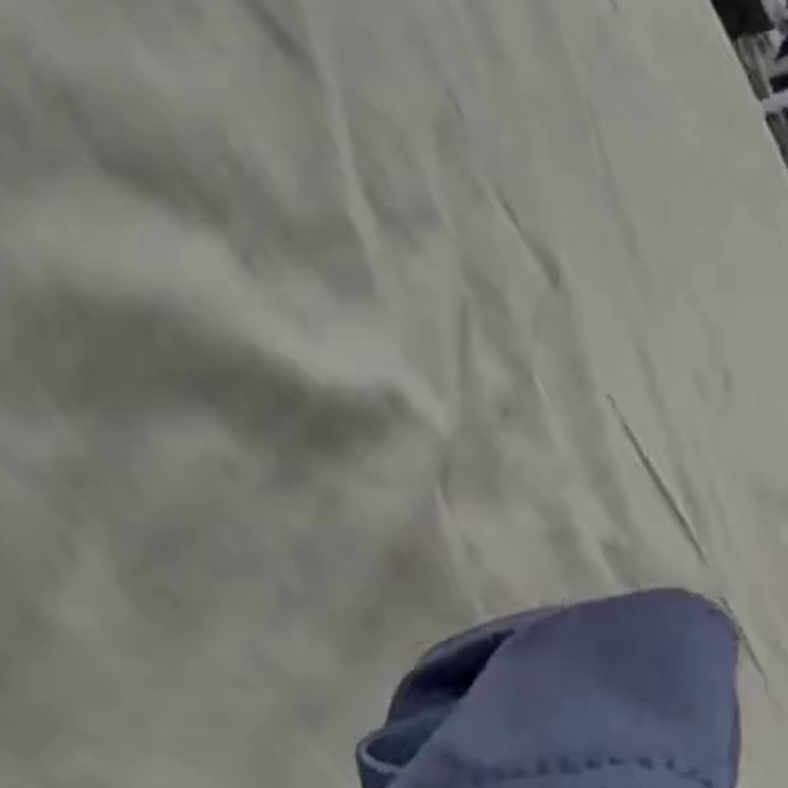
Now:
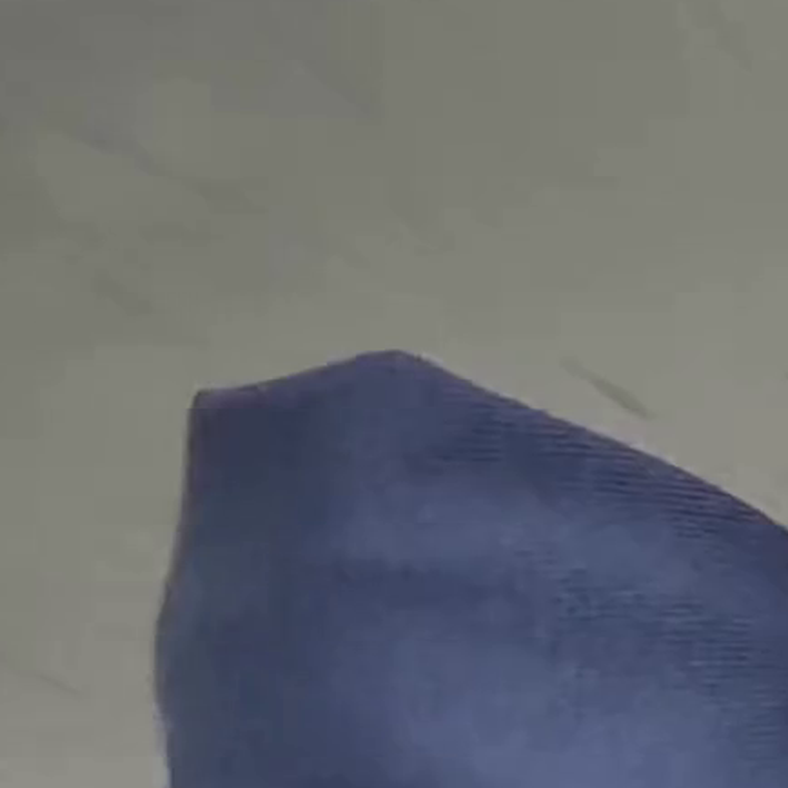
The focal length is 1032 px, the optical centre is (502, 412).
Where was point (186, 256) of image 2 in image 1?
out of view
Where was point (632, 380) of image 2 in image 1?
[307, 36]
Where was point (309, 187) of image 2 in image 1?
out of view
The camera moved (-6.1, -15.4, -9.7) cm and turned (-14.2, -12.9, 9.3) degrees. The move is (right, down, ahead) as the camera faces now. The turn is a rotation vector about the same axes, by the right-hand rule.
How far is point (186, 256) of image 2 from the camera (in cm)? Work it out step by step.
Same point in image 1: out of view, so can't triangulate
Estimated depth ≈ 23.8 cm
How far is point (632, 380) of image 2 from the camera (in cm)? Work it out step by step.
Same point in image 1: (307, 36)
Lens distortion: too large to triangulate
Estimated depth ≈ 34.6 cm
